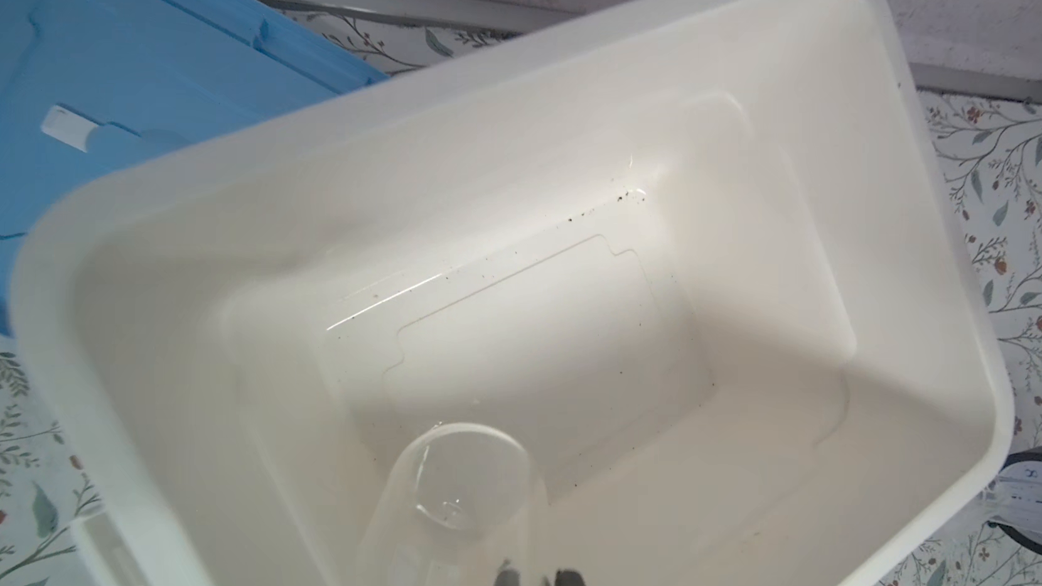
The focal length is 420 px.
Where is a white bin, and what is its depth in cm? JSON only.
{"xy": [612, 240], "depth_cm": 34.5}
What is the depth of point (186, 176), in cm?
11.8
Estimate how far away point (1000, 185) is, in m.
0.434
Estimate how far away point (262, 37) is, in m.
0.297
